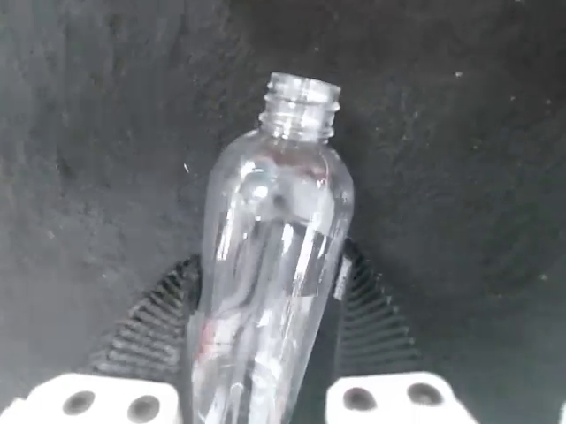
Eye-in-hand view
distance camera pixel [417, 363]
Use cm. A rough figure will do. Approx. 10 centimeters.
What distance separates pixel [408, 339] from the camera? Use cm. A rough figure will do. Approx. 11 centimeters.
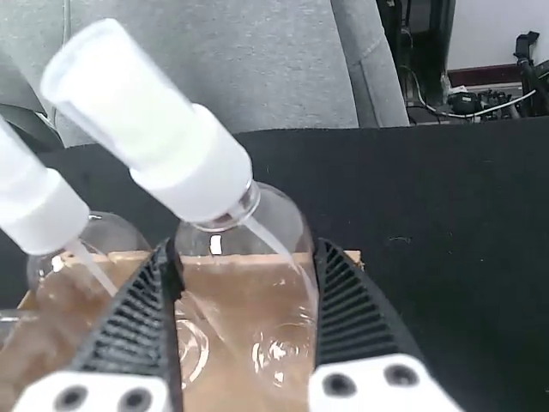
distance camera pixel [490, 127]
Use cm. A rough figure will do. Approx. 27 centimeters.
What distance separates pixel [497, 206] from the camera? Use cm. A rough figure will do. Approx. 22 centimeters.
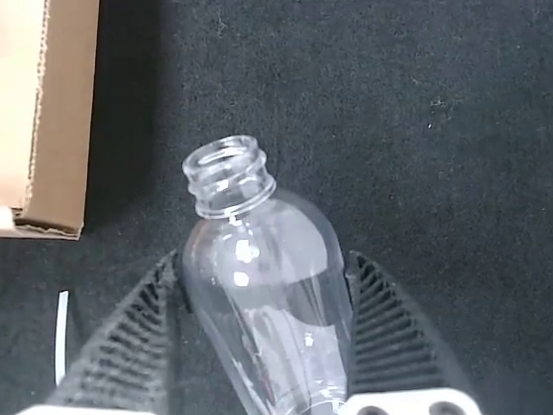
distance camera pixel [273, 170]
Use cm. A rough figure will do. Approx. 19 centimeters.
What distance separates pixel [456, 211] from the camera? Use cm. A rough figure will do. Approx. 19 centimeters.
